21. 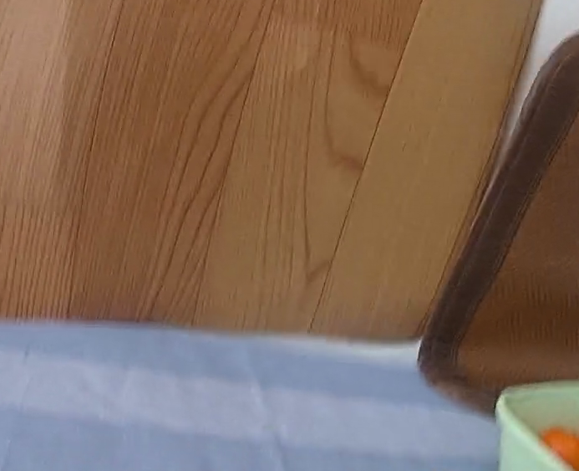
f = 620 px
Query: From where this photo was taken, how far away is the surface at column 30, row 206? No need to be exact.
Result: 38 cm
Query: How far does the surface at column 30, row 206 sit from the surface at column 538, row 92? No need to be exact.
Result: 35 cm
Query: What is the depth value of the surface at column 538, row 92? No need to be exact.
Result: 40 cm
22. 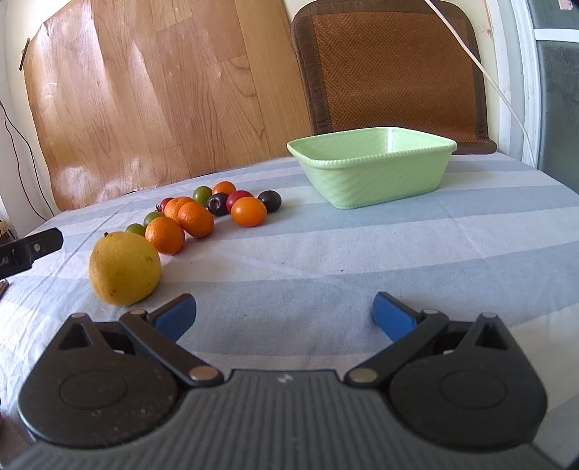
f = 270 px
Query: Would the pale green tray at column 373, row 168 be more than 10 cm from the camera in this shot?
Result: Yes
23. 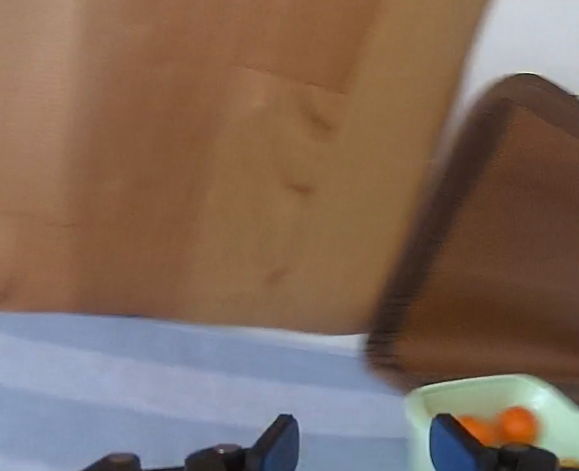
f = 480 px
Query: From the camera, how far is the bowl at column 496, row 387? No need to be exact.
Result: 36 cm
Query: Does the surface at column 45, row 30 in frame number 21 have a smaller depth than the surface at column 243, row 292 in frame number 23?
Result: Yes
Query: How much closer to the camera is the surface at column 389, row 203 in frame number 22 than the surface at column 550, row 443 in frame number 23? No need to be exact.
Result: 9 cm
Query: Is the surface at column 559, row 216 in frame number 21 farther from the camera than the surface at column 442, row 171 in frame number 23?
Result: Yes
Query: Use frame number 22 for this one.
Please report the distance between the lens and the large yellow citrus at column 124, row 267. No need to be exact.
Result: 17 cm
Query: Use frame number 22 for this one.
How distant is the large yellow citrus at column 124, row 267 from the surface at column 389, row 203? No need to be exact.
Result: 25 cm
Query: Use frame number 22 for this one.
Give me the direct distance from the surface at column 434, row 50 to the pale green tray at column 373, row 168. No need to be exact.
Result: 38 cm
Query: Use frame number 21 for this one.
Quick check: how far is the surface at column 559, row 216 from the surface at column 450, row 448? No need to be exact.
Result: 20 cm
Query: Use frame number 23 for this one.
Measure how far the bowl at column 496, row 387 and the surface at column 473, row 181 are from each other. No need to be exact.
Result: 18 cm
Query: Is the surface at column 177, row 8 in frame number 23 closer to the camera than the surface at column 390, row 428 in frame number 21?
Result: Yes
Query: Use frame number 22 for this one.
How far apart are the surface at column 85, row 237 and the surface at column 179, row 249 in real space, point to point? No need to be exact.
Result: 24 cm
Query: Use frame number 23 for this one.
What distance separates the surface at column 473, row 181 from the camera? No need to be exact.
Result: 39 cm
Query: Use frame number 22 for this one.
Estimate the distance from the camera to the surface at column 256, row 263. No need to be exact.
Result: 21 cm
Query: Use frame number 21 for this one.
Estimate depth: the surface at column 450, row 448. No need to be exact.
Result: 37 cm
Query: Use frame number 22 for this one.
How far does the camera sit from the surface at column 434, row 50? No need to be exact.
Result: 37 cm
